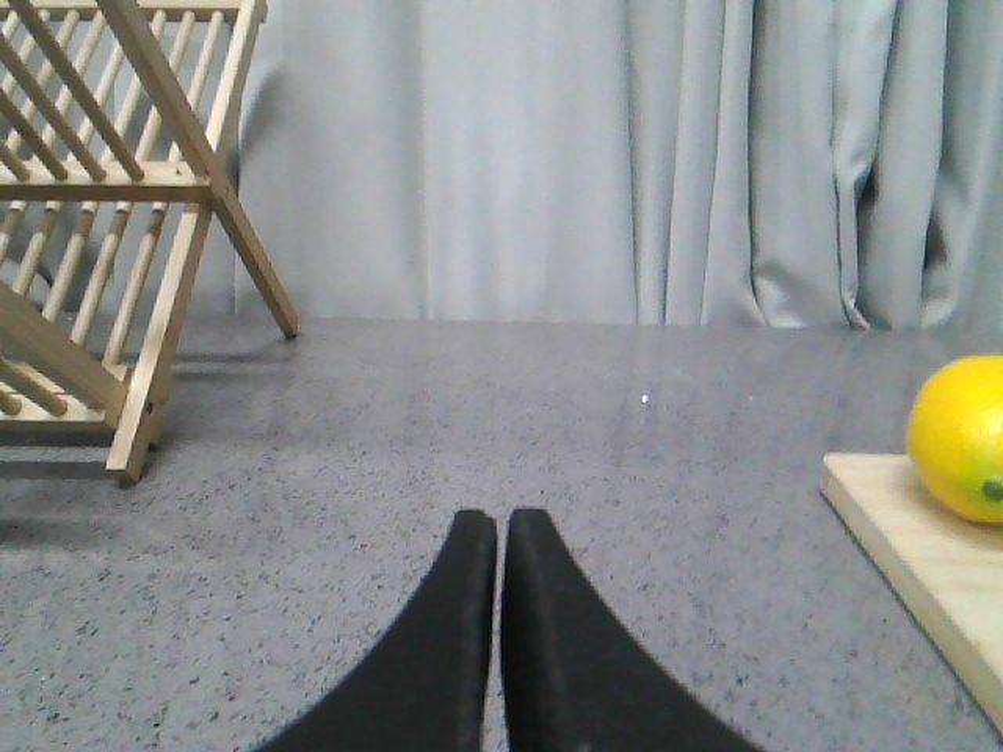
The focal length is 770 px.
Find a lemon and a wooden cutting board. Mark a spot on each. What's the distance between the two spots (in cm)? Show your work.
Lemon: at (959, 434), depth: about 30.7 cm
Wooden cutting board: at (923, 547), depth: about 30.7 cm
Offset across the image: about 4.7 cm
Depth offset = 30.7 - 30.7 = 0.0 cm
Total distance = sqrt(offset across the image^2 + depth offset^2) = sqrt(4.7^2 + 0.0^2) = 4.7 cm
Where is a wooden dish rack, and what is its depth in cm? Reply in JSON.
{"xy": [110, 235], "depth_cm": 47.7}
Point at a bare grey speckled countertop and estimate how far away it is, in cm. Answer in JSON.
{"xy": [470, 422], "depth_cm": 48.0}
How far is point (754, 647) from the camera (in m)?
0.276
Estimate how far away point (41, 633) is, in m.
0.281
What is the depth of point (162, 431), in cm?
46.2
